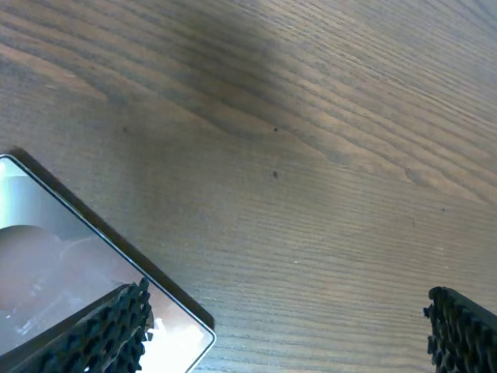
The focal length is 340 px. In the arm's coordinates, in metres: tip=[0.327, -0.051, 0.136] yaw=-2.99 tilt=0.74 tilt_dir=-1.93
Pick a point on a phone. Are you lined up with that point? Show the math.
Phone: at (44, 263)
Going straight down, the gripper lands at: (206, 269)
Error right in the picture ≈ -0.091 m
Error up in the picture ≈ 0.005 m
Picture right, in the arm's axes = (cos(yaw), sin(yaw)) = (cos(-2.99), sin(-2.99)) = (-0.989, -0.151)
Picture up, in the arm's axes = (-sin(yaw), cos(yaw)) = (0.151, -0.989)
Move = error right * picture right + error up * picture up = -0.091 * (-0.989, -0.151) + 0.005 * (0.151, -0.989) = (0.091, 0.009) m
Target = tip + move = (0.327, -0.051) + (0.091, 0.009) = (0.418, -0.042) m
Distance to move = sqrt(0.091^2 + 0.009^2) = 0.091 m
Lined up (within 0.02 m)? 0.091 >= 0.02, so no
